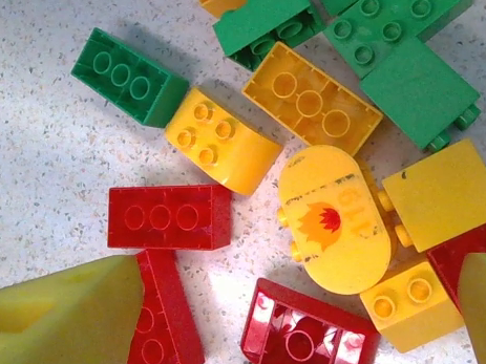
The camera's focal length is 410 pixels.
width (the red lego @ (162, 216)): 30 mm
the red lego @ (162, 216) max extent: 67 mm
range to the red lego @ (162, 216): 211 mm
